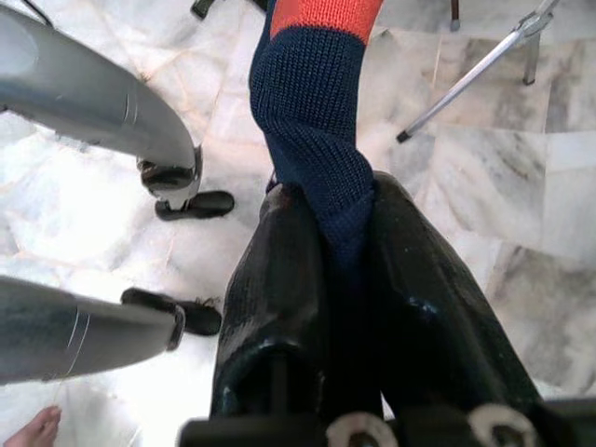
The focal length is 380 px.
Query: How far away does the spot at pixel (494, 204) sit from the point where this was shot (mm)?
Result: 977 millimetres
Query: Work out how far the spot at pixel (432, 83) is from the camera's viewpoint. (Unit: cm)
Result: 106.7 centimetres
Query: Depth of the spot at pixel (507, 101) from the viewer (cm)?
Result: 106.0 centimetres
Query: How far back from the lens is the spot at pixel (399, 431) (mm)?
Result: 61 millimetres
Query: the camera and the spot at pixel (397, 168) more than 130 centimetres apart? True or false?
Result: false
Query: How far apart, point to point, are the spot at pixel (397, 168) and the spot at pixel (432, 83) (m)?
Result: 0.289 metres
